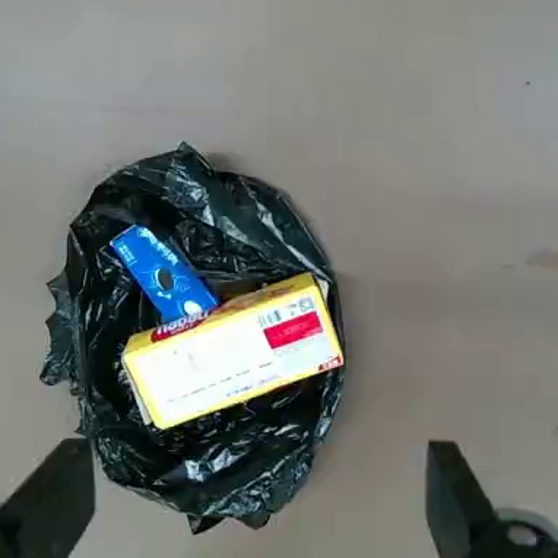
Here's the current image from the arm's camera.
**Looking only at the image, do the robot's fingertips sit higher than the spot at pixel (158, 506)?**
Yep.

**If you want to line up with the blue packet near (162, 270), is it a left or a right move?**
My answer: left.

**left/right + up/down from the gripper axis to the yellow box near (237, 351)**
Go 5.3 cm to the left and 8.3 cm down.

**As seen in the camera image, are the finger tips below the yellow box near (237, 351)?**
Yep.

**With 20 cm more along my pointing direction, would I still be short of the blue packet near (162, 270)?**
Yep.

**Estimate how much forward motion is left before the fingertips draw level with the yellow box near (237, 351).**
Something like 38.8 cm.

